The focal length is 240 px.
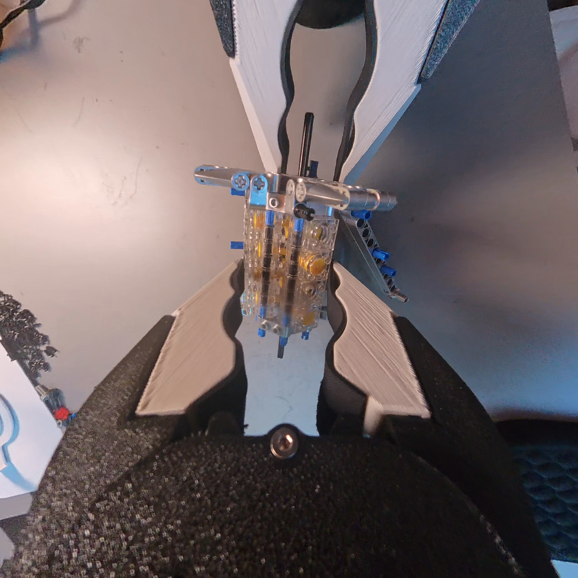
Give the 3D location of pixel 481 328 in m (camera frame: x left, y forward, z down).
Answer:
(-0.151, 0.191, 0.031)

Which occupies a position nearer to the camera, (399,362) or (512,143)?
(399,362)

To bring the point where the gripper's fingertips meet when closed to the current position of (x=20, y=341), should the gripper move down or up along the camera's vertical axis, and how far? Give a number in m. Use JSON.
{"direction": "down", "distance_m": 0.067}

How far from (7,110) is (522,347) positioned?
1.471 ft

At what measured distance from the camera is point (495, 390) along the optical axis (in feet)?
0.658

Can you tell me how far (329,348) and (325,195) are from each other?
59mm

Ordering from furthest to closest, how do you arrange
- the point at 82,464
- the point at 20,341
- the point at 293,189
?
the point at 20,341
the point at 293,189
the point at 82,464

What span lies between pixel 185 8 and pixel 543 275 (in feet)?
1.026

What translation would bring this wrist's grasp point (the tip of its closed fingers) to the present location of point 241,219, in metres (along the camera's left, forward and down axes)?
(0.038, 0.041, -0.041)

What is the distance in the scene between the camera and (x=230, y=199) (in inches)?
7.51

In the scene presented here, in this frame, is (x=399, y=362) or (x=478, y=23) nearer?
(x=399, y=362)

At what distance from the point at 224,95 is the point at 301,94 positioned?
2.16 inches

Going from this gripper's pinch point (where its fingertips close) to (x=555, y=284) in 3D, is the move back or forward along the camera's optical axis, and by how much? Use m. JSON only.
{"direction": "forward", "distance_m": 0.024}

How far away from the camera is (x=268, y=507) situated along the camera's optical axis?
4.3cm

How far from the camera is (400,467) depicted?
0.159ft

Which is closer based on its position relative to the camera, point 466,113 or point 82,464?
point 82,464

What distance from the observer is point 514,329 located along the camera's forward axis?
188 mm

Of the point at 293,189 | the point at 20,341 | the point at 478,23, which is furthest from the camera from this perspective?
the point at 20,341

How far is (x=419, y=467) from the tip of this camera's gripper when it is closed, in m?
0.118

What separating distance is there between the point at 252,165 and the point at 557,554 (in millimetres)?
406

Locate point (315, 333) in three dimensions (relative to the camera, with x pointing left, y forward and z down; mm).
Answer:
(-22, 209, 38)

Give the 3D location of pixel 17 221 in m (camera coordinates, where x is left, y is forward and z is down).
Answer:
(0.241, 0.215, -0.060)

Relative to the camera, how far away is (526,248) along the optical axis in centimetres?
17.4

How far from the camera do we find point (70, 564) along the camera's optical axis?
37mm

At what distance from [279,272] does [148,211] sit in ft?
0.462

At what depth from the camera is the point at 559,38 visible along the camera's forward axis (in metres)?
0.161

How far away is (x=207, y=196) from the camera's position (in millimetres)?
192
